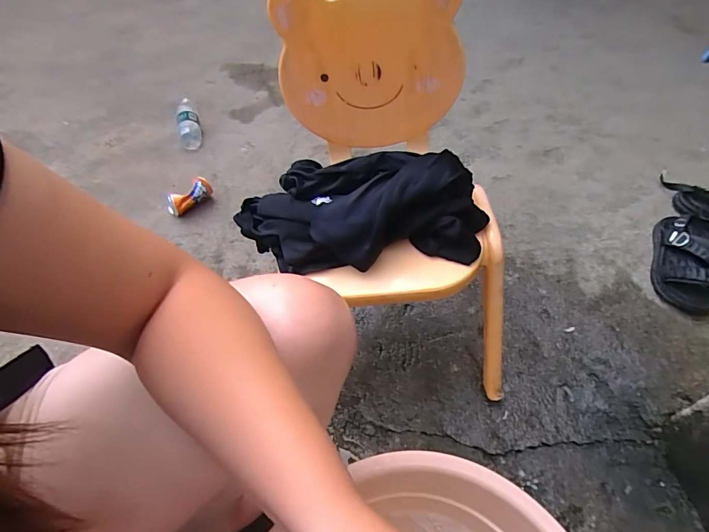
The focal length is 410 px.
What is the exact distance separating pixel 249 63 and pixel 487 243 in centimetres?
117.6

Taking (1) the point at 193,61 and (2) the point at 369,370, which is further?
(1) the point at 193,61

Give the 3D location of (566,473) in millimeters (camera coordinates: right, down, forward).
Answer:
(344, 335, 658)

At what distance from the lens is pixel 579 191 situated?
36.34 inches

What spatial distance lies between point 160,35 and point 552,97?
54.75 inches

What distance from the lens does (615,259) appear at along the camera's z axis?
815 mm

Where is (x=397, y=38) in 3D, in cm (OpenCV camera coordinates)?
(6.0, -31.4, 55.0)

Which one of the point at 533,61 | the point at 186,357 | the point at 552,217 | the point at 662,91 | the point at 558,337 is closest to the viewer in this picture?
the point at 186,357

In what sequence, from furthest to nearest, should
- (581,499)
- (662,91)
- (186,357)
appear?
(662,91) > (581,499) > (186,357)

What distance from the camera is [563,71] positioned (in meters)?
1.154

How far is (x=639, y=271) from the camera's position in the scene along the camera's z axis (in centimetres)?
78.5

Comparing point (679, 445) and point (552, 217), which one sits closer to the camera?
point (679, 445)

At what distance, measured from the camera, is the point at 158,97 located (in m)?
1.276

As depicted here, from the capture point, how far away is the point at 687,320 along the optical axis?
708 millimetres

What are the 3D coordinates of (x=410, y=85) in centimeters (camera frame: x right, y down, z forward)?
(8.5, -27.1, 60.2)

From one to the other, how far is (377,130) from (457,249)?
0.818 feet

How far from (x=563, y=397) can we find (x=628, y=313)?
210 millimetres

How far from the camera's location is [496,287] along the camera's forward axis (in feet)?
1.997

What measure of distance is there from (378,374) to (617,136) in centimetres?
82.9

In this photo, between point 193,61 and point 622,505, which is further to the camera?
point 193,61

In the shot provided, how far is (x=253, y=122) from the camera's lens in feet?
4.007

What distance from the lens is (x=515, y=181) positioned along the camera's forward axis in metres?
0.986

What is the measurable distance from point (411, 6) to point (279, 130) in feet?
2.475
